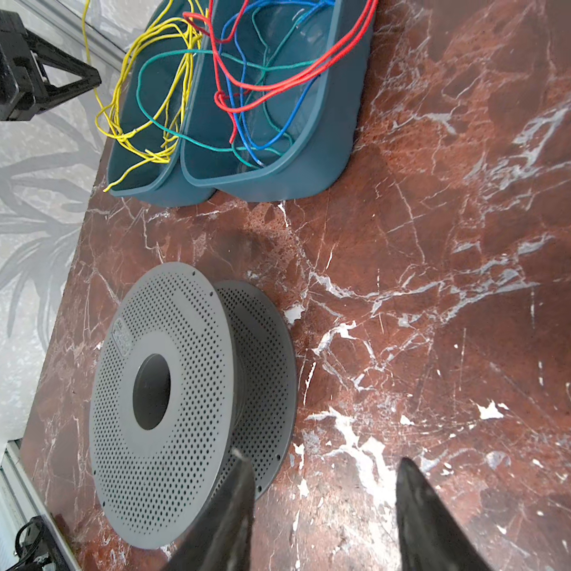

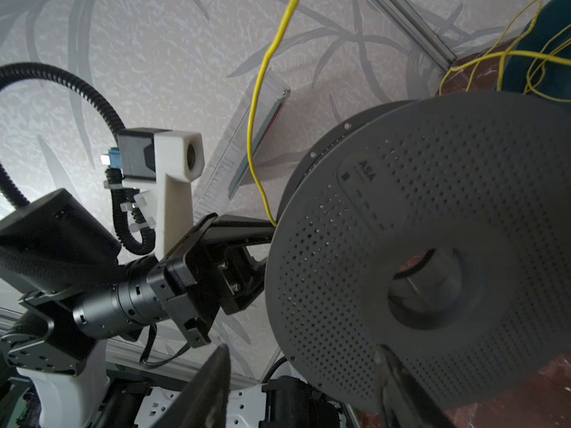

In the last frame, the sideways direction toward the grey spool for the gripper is right.
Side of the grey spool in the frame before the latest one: left.
